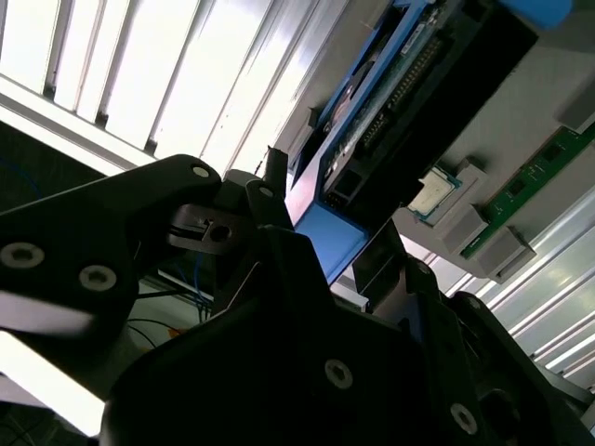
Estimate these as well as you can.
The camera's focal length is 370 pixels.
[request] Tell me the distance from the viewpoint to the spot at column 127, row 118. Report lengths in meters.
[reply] approximately 0.269 meters
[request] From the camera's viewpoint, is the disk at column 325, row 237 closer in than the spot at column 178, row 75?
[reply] yes
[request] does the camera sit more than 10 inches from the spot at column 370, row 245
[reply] no
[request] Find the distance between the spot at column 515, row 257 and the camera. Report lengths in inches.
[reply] approximately 10.5 inches
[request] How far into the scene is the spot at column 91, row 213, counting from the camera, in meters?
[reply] approximately 0.076 meters
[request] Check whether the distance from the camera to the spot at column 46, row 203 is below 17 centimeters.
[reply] yes
